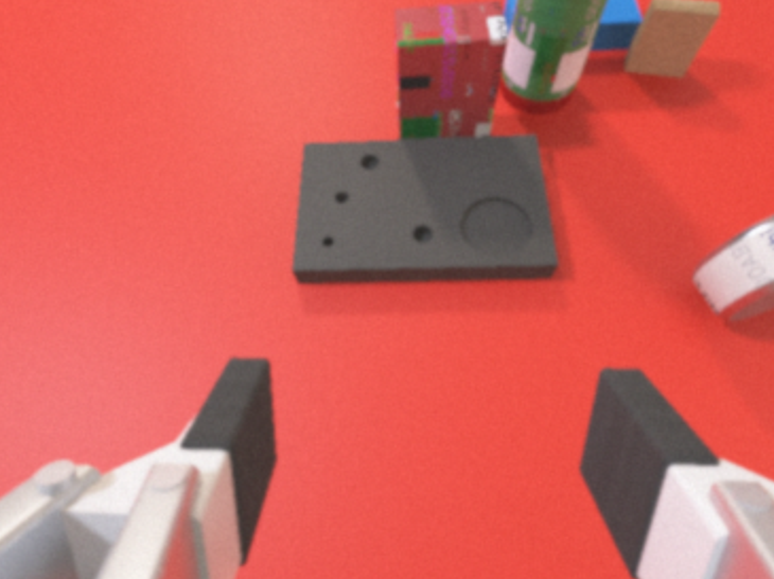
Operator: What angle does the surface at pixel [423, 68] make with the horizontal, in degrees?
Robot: approximately 90°
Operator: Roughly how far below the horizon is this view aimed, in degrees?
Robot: approximately 65°
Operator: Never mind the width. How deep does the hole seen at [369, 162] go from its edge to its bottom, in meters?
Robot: approximately 0.007 m
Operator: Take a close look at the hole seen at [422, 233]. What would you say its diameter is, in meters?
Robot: approximately 0.014 m
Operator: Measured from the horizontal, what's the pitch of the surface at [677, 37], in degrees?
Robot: approximately 90°
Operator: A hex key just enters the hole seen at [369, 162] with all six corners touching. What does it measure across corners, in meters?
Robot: approximately 0.014 m
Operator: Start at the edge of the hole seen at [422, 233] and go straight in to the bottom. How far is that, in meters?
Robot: approximately 0.008 m
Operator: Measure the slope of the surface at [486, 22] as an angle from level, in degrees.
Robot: approximately 0°
